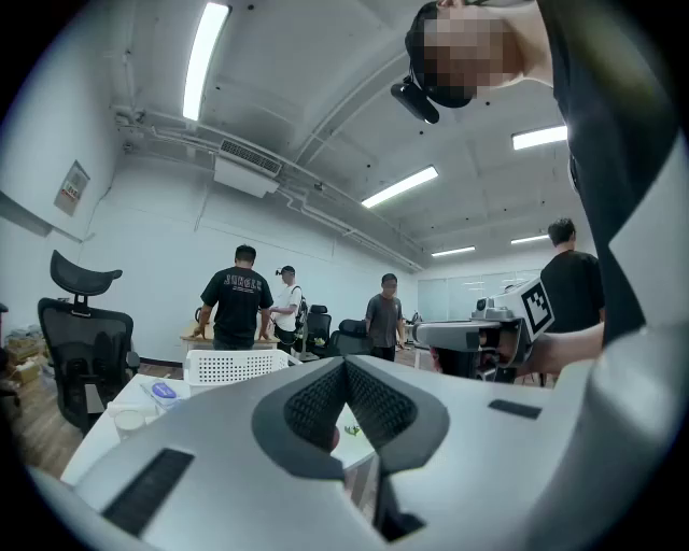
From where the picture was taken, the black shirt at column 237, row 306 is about 111 cm away.
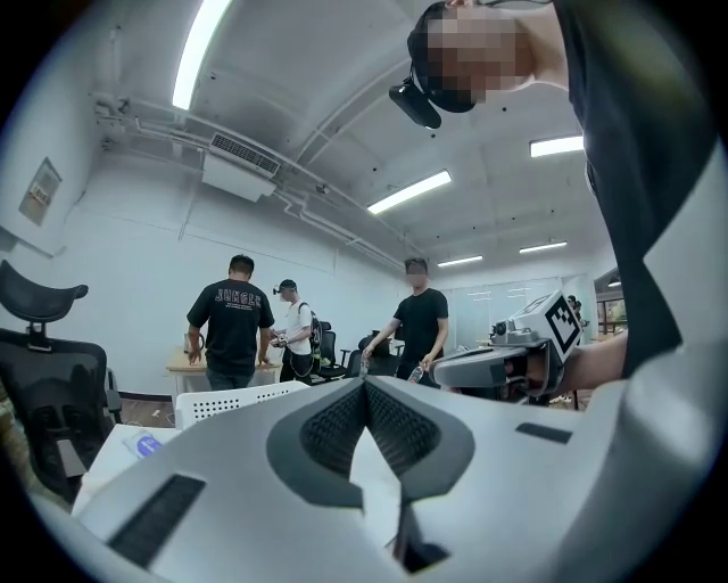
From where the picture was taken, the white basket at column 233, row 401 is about 35 cm away.
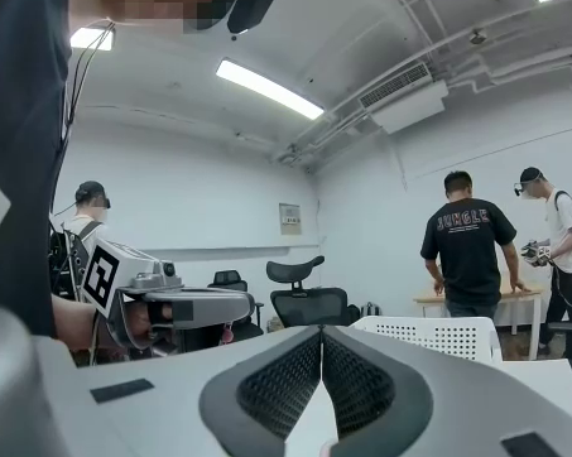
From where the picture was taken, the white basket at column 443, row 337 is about 33 cm away.
